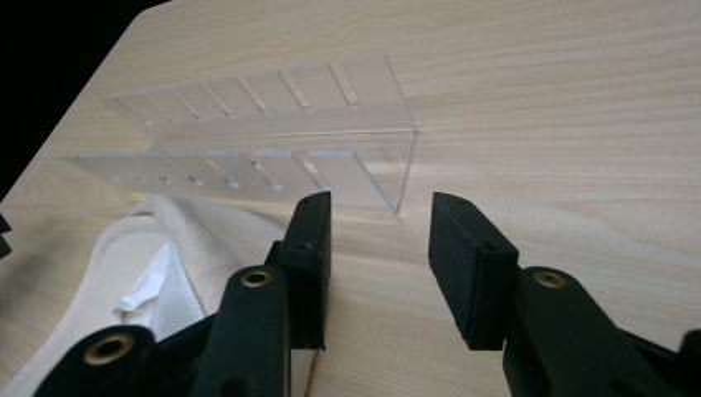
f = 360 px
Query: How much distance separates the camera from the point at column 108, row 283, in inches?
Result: 11.0 inches.
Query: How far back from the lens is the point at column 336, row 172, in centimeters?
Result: 19.3 centimeters.
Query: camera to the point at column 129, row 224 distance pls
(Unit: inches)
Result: 10.6 inches.
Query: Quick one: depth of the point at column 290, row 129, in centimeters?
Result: 29.8 centimeters.
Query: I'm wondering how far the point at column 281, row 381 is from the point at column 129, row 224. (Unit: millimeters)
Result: 269 millimeters.
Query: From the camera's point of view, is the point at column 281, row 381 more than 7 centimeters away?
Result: No.
